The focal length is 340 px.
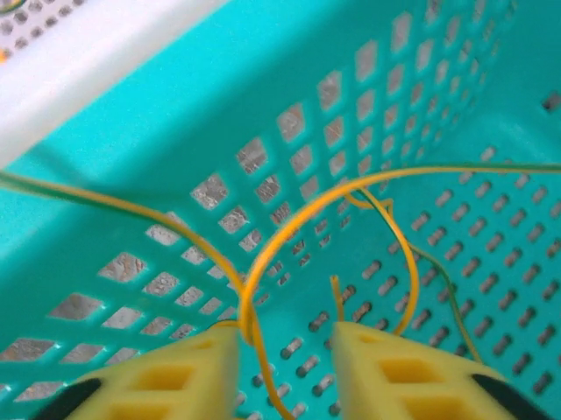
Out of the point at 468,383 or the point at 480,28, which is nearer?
the point at 468,383

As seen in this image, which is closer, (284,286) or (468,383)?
(468,383)

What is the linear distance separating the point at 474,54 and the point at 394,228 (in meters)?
0.064

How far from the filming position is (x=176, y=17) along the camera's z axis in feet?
0.584

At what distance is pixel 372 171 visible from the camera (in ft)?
0.376

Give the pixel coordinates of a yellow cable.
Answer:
(289, 227)

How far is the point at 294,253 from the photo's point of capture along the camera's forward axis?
0.382 feet

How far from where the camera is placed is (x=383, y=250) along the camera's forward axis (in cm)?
14.1

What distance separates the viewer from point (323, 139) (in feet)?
0.260

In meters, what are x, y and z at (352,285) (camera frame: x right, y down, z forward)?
(0.029, 0.031, 0.138)

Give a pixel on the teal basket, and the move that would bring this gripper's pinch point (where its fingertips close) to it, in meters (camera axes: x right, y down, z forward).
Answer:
[289, 87], offset (0.000, -0.057, -0.034)

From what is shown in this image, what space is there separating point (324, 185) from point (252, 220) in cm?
2.6

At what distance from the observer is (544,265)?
0.448ft

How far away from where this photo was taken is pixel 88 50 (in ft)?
0.577

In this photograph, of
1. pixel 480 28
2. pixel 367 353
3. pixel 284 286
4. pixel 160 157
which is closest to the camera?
pixel 160 157

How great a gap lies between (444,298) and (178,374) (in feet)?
0.356

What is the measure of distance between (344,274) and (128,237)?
0.322 feet

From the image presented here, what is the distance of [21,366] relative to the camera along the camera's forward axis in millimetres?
61

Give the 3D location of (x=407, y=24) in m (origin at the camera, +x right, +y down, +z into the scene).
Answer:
(0.028, -0.041, 0.075)
